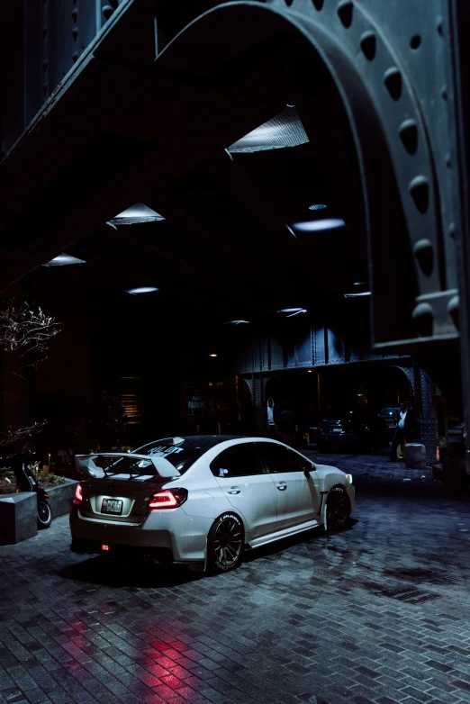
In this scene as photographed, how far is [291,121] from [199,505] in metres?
5.65

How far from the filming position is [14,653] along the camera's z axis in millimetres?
5160

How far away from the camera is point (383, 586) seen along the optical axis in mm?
6922

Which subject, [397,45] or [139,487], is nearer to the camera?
[397,45]

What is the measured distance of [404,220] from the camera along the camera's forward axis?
1.85m

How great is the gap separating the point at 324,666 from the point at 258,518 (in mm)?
3457

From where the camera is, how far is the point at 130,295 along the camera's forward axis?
74.4ft

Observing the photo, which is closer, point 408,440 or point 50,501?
point 50,501

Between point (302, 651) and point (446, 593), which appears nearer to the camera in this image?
point (302, 651)

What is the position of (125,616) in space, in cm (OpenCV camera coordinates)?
(-113, 272, 606)

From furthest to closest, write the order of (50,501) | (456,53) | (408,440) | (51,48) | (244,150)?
(408,440) > (50,501) > (244,150) > (51,48) > (456,53)

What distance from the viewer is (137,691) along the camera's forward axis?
14.5ft

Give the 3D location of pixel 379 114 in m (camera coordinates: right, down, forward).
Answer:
(0.47, -0.76, 1.89)

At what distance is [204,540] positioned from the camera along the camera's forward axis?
7242mm

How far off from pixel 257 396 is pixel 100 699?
26.9 metres

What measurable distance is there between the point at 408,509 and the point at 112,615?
7835 mm

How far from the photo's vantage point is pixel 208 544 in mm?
7352

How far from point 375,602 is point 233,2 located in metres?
5.85

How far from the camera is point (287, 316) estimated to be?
1104 inches

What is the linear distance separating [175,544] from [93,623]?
53.5 inches

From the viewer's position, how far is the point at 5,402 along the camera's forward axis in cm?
2073

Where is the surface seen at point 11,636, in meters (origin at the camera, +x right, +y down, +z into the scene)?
(-2.11, 2.69, 5.54)

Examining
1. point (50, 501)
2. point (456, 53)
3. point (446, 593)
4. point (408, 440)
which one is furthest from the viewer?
point (408, 440)
